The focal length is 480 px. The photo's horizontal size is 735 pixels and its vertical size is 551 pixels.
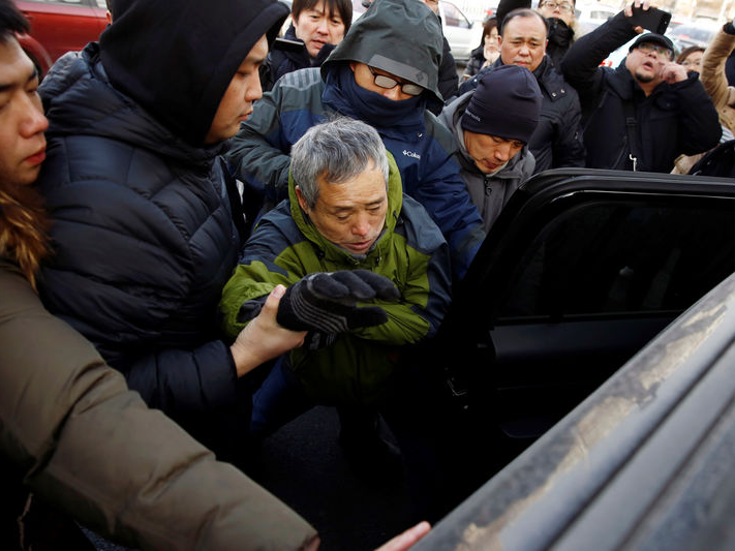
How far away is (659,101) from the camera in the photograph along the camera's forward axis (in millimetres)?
3029

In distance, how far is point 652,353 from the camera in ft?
1.96

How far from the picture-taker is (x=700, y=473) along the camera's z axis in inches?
17.3

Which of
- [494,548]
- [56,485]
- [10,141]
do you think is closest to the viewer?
[494,548]

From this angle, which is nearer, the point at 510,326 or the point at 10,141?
the point at 10,141

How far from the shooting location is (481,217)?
2.15 metres

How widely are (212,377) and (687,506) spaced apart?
1.06 m

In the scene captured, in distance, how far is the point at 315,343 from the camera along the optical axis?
1430 mm

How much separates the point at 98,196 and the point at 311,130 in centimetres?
80

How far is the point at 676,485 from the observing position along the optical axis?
17.3 inches

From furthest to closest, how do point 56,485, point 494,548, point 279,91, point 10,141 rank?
point 279,91 → point 10,141 → point 56,485 → point 494,548

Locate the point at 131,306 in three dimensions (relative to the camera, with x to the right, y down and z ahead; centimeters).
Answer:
(-50, 7, 105)

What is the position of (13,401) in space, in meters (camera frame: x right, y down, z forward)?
(-0.56, 0.20, 0.80)

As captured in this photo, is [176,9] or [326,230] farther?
[326,230]

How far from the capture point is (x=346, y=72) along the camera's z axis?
2.14 metres

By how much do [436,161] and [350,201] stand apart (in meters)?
0.75

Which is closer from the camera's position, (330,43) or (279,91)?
(279,91)

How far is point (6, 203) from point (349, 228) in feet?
3.01

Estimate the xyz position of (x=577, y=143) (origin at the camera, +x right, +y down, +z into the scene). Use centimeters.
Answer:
(123, -78, 280)

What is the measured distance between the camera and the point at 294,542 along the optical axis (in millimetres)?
758

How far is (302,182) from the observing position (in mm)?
1596

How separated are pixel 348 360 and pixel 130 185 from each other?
36.7 inches

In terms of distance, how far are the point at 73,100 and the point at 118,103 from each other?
3.7 inches
